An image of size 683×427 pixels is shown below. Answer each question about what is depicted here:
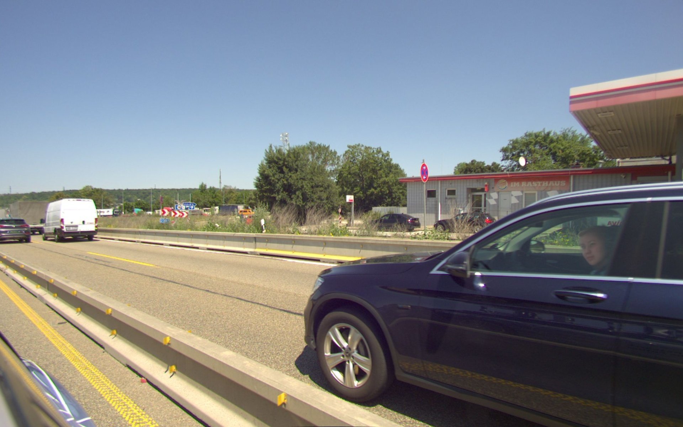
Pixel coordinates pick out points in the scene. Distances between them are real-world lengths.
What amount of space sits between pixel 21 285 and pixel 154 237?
13286mm

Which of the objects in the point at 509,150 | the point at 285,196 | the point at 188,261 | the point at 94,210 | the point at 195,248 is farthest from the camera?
the point at 509,150

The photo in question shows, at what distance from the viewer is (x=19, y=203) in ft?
109

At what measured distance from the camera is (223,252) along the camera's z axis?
15.3 metres

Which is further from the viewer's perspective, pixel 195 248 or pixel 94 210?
pixel 94 210

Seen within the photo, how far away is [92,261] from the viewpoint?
13027 mm

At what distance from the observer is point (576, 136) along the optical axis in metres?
50.5

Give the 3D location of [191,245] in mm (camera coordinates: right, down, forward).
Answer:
(-7070, 1569, 17313)

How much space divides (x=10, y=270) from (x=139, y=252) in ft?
23.0

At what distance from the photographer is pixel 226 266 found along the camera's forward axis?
1097cm

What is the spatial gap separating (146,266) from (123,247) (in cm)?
995

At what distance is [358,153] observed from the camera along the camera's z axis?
7134 cm

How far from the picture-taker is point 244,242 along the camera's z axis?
14.4m

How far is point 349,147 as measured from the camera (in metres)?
67.9

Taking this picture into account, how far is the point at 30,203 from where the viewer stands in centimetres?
3371

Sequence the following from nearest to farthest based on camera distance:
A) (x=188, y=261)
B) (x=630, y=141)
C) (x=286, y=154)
1. (x=188, y=261)
2. (x=630, y=141)
3. (x=286, y=154)

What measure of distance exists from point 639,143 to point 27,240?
35616 mm

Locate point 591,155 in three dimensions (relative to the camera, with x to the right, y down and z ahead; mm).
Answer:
(30852, -6652, 42899)

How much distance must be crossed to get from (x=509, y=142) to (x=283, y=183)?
35.7 metres

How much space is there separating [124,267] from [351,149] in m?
59.0

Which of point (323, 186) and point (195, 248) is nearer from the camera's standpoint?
point (195, 248)

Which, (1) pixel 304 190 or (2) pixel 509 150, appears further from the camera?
(2) pixel 509 150

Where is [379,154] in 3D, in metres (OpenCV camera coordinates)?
(7.90, -10.25, 64.46)
